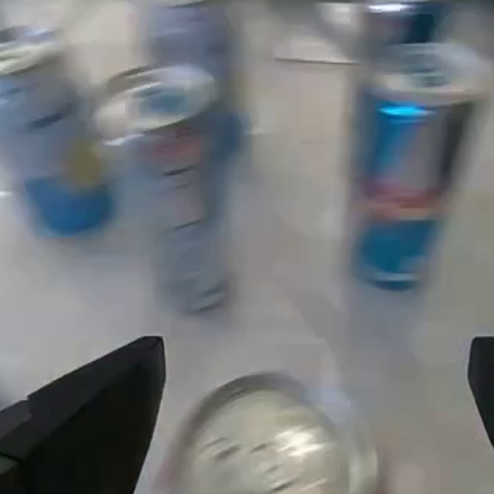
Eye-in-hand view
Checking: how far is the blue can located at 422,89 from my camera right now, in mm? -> 229 mm
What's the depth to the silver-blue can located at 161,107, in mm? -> 224 mm
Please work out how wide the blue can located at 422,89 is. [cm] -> 5.3 cm
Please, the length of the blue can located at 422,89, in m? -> 0.139 m
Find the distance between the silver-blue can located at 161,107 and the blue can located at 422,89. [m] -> 0.118 m
